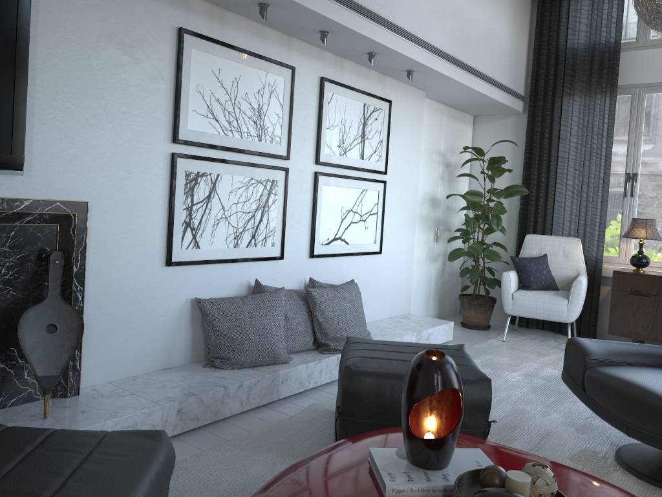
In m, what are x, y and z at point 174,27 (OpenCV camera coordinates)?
(-0.70, -0.89, 2.58)

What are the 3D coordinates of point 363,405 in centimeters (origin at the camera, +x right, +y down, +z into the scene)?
(12, 66, 209)

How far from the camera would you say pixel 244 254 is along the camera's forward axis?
3.02 metres

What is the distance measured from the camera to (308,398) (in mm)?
2848

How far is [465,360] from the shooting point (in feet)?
7.62

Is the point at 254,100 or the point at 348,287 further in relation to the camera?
the point at 348,287

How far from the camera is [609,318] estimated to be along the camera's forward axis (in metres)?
4.26

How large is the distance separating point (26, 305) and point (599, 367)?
2279 millimetres

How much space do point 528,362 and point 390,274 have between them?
1118 millimetres

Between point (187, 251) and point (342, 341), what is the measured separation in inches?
40.2

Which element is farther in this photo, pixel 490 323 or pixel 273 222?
pixel 490 323

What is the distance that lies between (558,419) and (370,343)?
1.05 m

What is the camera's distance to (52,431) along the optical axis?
4.61 feet

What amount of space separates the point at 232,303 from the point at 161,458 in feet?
4.86

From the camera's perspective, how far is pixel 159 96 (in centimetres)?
255

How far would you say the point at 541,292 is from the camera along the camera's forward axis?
14.3 feet

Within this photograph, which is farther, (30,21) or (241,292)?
(241,292)

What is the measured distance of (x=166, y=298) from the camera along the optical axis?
8.72 feet

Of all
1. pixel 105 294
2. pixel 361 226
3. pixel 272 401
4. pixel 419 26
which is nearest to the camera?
pixel 105 294

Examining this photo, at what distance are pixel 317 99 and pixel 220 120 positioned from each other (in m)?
0.80

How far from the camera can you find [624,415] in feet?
7.14

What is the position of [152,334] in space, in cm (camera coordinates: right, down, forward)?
(-81, 50, 261)

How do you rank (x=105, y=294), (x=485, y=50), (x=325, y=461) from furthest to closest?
(x=485, y=50)
(x=105, y=294)
(x=325, y=461)
